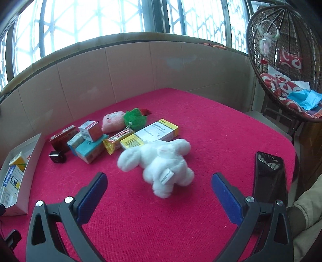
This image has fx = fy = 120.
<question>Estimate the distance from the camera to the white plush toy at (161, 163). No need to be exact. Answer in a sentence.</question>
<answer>The depth is 0.15 metres.</answer>
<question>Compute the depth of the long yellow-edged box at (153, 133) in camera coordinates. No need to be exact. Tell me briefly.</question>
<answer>0.25 metres.</answer>
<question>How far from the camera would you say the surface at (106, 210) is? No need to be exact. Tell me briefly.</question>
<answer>Looks like 0.15 metres.</answer>
